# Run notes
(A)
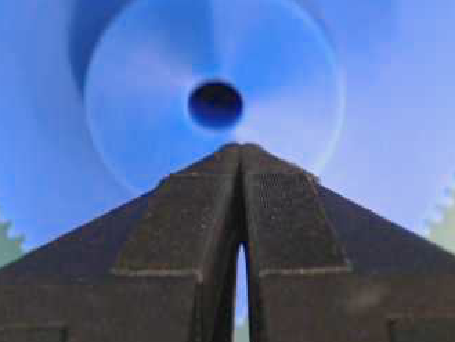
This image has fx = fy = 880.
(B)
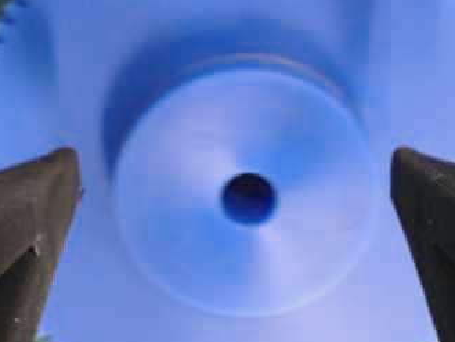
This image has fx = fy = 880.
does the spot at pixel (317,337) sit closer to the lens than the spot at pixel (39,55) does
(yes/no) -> No
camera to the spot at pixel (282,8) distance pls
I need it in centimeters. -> 19.2 centimeters
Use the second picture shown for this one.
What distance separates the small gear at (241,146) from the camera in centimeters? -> 18.8 centimeters
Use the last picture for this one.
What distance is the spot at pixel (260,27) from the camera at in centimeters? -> 19.2 centimeters
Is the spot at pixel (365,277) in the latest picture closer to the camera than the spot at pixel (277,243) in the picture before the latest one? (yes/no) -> No
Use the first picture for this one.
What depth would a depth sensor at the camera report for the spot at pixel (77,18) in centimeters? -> 19.9 centimeters
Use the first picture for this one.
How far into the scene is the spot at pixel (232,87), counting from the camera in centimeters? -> 20.3 centimeters
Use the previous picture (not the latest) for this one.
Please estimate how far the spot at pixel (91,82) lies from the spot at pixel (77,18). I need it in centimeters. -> 1.6 centimeters
